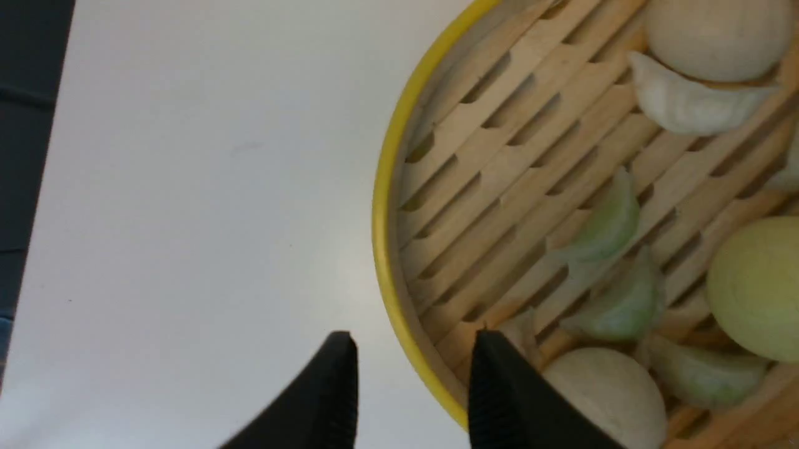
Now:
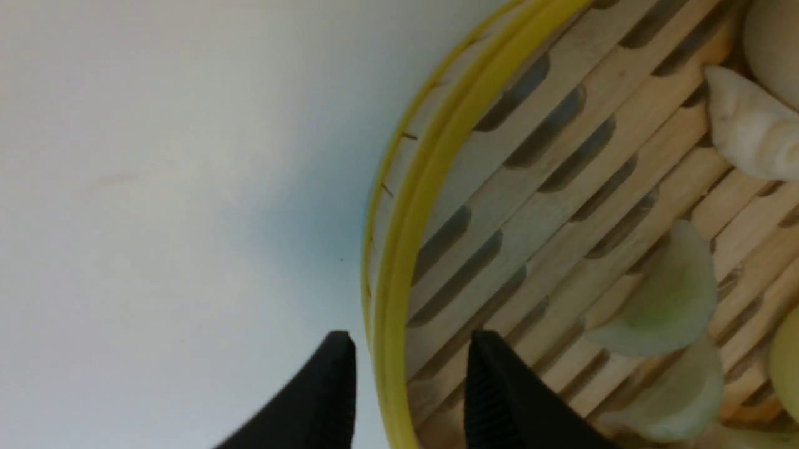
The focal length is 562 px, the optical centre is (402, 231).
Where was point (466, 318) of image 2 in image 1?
[457, 234]
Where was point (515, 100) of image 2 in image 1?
[488, 83]
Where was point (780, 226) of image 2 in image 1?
[711, 175]
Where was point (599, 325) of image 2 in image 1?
[558, 247]
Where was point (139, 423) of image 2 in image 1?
[241, 297]
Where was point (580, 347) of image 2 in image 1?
[542, 263]
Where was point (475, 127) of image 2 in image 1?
[461, 100]
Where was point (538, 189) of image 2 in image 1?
[506, 143]
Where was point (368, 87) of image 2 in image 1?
[390, 78]
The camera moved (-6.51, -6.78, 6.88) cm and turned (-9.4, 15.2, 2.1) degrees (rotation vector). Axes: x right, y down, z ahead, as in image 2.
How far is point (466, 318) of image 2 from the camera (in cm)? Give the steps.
Match in image 1: (457, 234)
Lens distortion: small
Without the rotation = (457, 234) rotated by (9.4, -15.2, -2.1) degrees = (305, 141)
Parallax in y = 141 - 318 = -177 px
Pixels from centre = 141 - 231 = -90 px
Depth = (focal length * move down - pixels from centre * move ahead) / parallax = (562 * (-6.78) - (-90) * 6.88) / (-177) = (-3810.36 - (-619.2)) / (-177) = -3191.16 / (-177) = 18.0 cm
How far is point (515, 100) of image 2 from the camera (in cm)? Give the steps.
Match in image 1: (488, 83)
Lens distortion: small
Without the rotation = (488, 83) rotated by (9.4, -15.2, -2.1) degrees = (331, -21)
Parallax in x = 331 - 515 = -184 px
Pixels from centre = 331 - 402 = -71 px
Depth = (focal length * move right - pixels from centre * move ahead) / parallax = (562 * (-6.51) - (-71) * 6.88) / (-184) = (-3658.62 - (-488.48)) / (-184) = -3170.14 / (-184) = 17.2 cm
